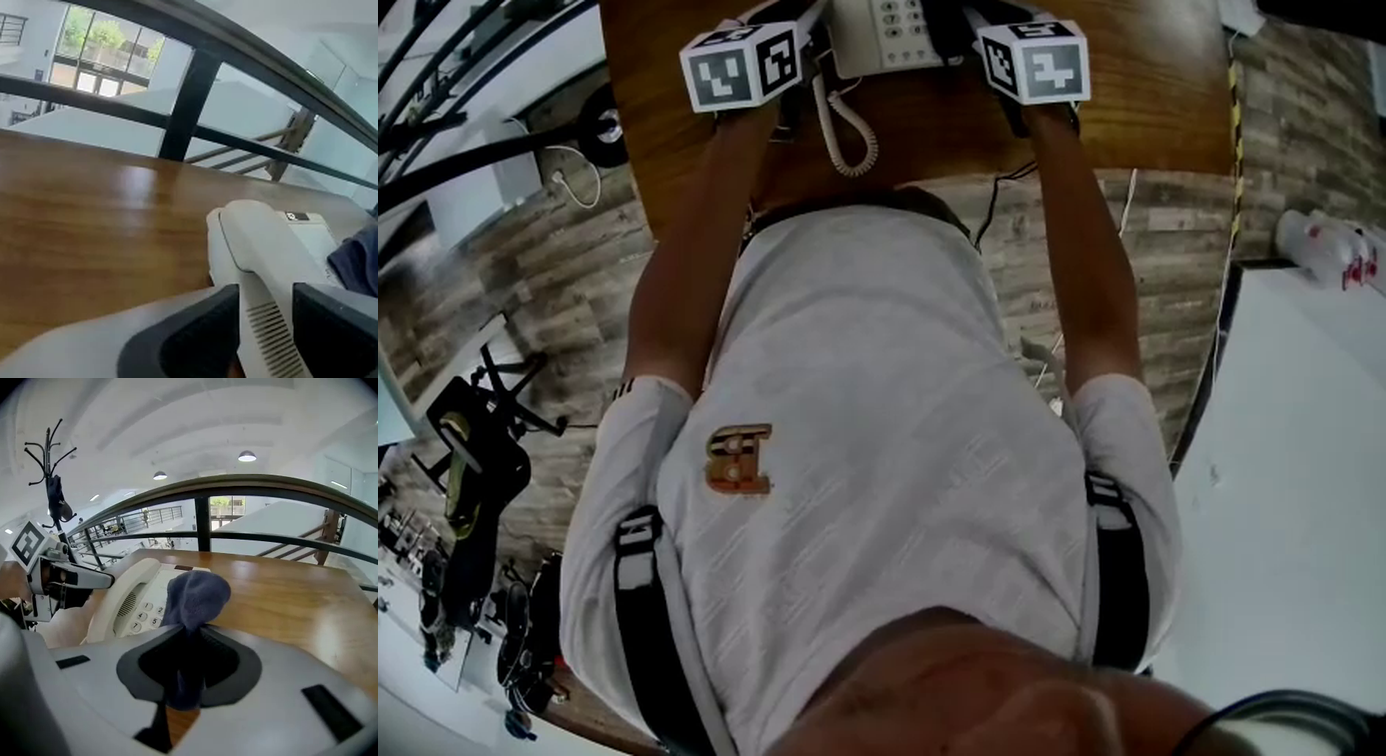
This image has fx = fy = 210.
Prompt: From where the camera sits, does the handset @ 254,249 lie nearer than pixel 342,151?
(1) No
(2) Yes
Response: 2

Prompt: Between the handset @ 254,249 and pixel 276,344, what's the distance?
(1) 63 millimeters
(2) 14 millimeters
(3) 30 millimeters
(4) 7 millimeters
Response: 1

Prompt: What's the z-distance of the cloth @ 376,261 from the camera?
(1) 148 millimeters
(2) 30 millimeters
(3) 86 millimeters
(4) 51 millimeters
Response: 1

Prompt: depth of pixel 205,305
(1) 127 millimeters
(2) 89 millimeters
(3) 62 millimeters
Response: 2

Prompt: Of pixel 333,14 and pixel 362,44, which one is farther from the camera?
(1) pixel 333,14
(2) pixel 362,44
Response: 2

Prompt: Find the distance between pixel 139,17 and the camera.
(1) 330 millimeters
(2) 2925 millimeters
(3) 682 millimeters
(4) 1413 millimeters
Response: 1

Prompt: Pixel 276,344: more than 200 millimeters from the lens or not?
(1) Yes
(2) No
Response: 2

